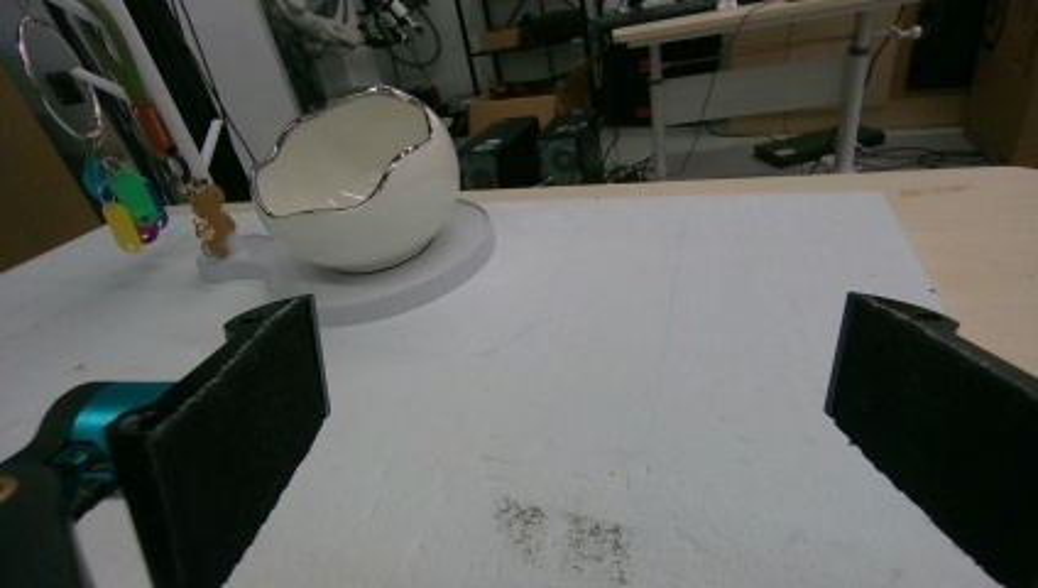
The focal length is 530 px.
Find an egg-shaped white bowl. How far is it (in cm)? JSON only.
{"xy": [356, 177], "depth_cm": 39.8}
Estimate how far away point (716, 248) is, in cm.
32.7
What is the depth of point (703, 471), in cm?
19.5
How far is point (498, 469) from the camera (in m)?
0.21
